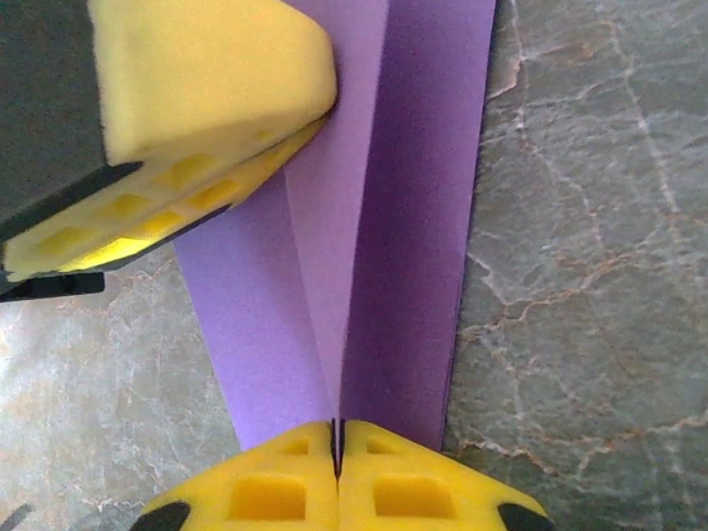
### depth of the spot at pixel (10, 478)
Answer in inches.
That's 11.3 in.

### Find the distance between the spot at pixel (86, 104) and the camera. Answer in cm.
It's 6.4 cm away.

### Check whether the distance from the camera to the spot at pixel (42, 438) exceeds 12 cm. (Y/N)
Y.

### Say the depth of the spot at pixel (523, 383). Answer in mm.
About 79 mm from the camera.

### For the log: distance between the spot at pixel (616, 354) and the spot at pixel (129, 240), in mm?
Roughly 87 mm in a straight line.

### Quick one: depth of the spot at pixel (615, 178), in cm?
I'd estimate 7.3 cm.

